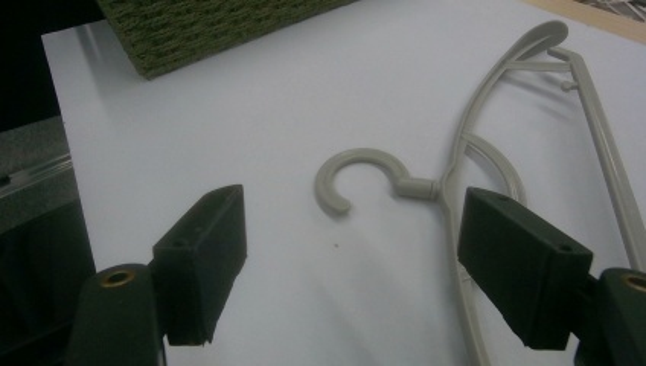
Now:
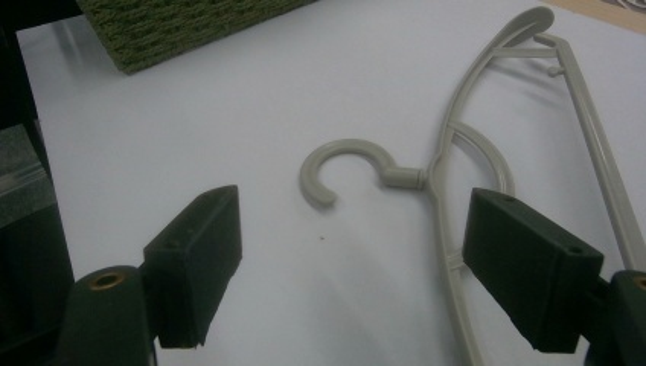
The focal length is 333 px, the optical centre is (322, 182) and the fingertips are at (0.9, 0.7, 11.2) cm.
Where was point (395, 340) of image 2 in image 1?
[404, 348]
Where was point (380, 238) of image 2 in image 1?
[393, 247]
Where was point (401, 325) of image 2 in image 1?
[412, 334]
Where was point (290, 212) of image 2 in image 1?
[304, 219]
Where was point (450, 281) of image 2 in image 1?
[461, 291]
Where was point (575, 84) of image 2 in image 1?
[588, 99]
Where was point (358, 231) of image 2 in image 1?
[372, 239]
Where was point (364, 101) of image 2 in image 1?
[379, 111]
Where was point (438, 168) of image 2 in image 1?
[450, 179]
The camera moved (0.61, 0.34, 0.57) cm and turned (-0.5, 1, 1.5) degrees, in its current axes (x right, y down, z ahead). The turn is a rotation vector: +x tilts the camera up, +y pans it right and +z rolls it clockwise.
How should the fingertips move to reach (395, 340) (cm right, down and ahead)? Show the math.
Match in image 1: (404, 348)
Lens distortion: small
Corrected for the turn = (404, 348) rotated by (0.5, -1, -1.5) degrees = (402, 342)
Parallax in x = 402 − 395 = 7 px, too small to triangulate
Estimated depth ≈ 16.4 cm
Right of the camera = (x − centre x) × depth / focal length = (395 − 322) × 16.4 / 333 = 3.6 cm
Down from the camera = (y − centre y) × depth / focal length = (340 − 182) × 16.4 / 333 = 7.8 cm
From the fingertips = (right, down, depth) − fingertips = (3.6, 7.8, 16.4) − (0.9, 0.7, 11.2) = (2.7, 7.1, 5.2) cm
Would closing now pinch that exact spot? no
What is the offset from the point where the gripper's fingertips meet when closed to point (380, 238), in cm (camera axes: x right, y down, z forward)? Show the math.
Match in image 1: (393, 247)
Lens distortion: small
Corrected for the turn = (393, 247) rotated by (0.5, -1, -1.5) degrees = (388, 242)
Parallax in x = 388 − 380 = 8 px, too small to triangulate
Estimated depth ≈ 19.9 cm
Right of the camera = (x − centre x) × depth / focal length = (380 − 322) × 19.9 / 333 = 3.5 cm
Down from the camera = (y − centre y) × depth / focal length = (238 − 182) × 19.9 / 333 = 3.3 cm
From the fingertips = (right, down, depth) − fingertips = (3.5, 3.3, 19.9) − (0.9, 0.7, 11.2) = (2.6, 2.6, 8.7) cm
Would closing now pinch that exact spot? no
